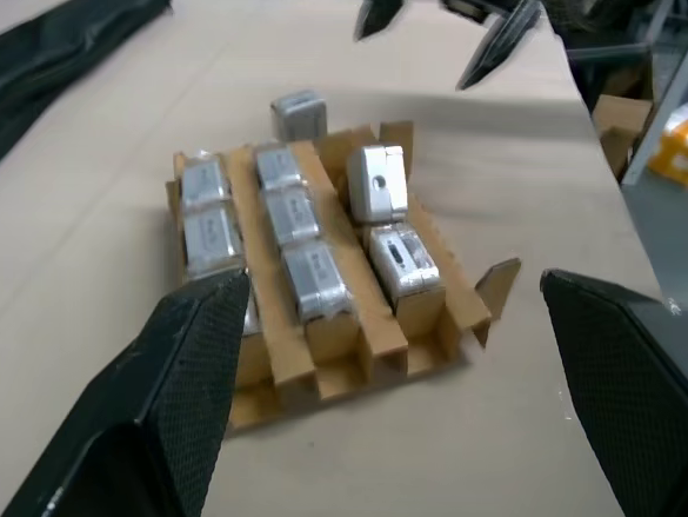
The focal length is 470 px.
1. Need depth of the spot at pixel column 169, row 466 from the camera.
A) 0.04 m
B) 0.06 m
C) 0.02 m
D) 0.03 m
B
2. How far is the spot at pixel column 109, row 264 located from the spot at pixel column 482, row 185?
A) 0.26 m
B) 0.12 m
C) 0.56 m
A
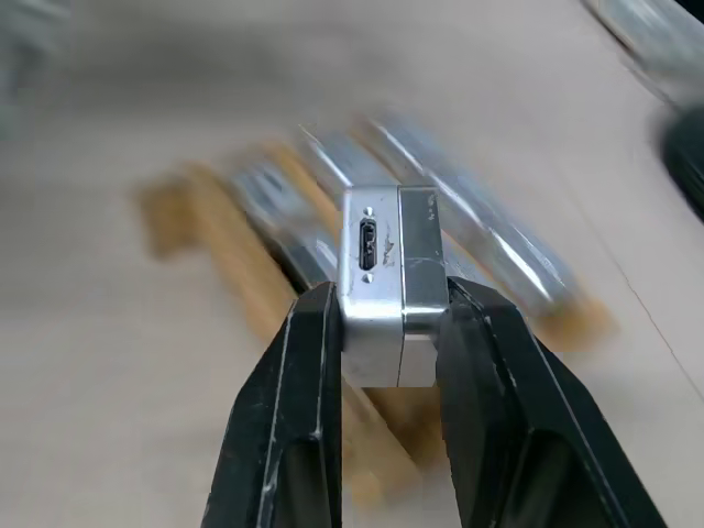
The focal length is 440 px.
3. Need depth of the spot at pixel column 288, row 185 from the camera.
A) 0.22 m
B) 0.14 m
A
4. How far is the spot at pixel column 360, row 304 located from the spot at pixel column 228, row 238?
A) 0.08 m
B) 0.21 m
C) 0.05 m
D) 0.13 m
D
